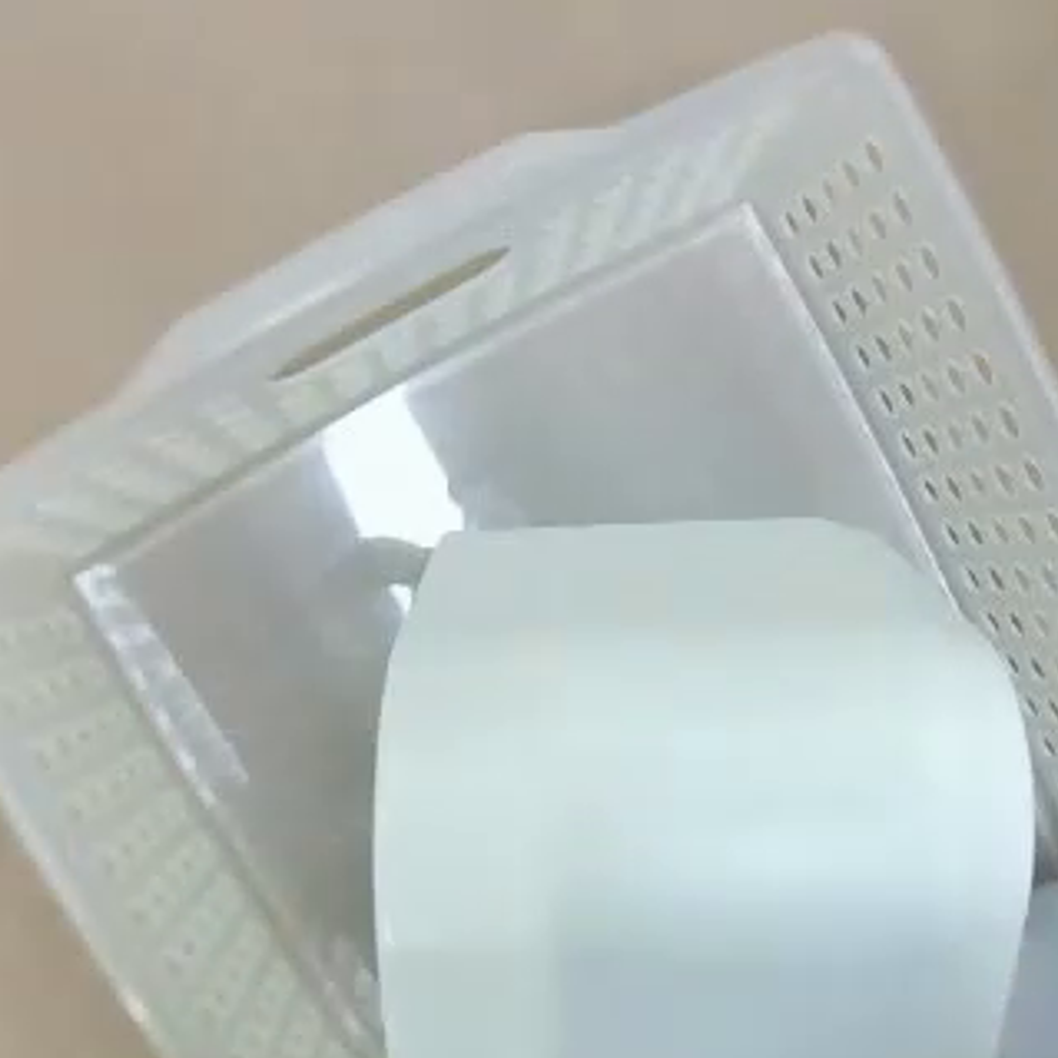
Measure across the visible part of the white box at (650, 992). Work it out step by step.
Physical size ~ 4.3 cm
Edges: (381, 1003), (1014, 978)
Size in pixels = sqrt((1014 - 381)**2 + (1003 - 978)**2) = 633 px
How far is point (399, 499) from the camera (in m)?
0.28
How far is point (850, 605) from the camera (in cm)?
8.5
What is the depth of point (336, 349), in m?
0.23
